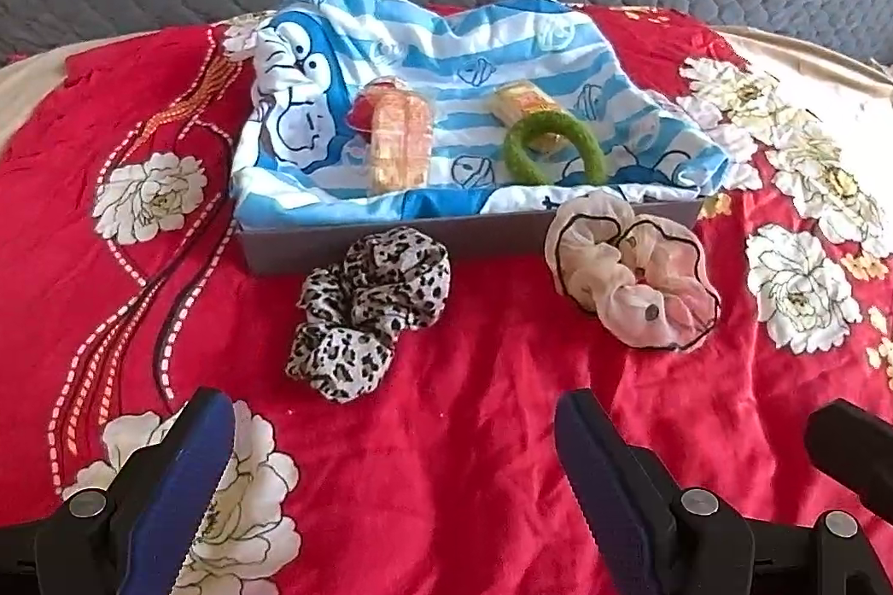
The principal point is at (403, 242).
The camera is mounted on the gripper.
Express the location of the leopard scrunchie relative to the camera as a 3D vector in centimeters, with the axes being x forward, y left, z up. [26.5, 1.5, -2.6]
